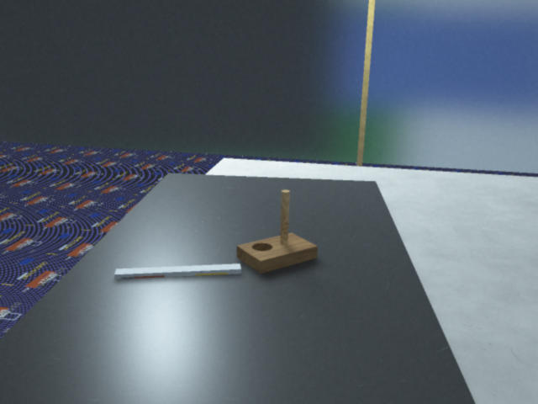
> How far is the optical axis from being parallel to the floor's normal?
72°
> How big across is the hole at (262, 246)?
2.2 cm
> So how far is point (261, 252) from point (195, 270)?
7.1 cm
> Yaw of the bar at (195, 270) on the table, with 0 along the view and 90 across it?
81°
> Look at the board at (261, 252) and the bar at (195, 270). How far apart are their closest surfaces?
1.1 cm
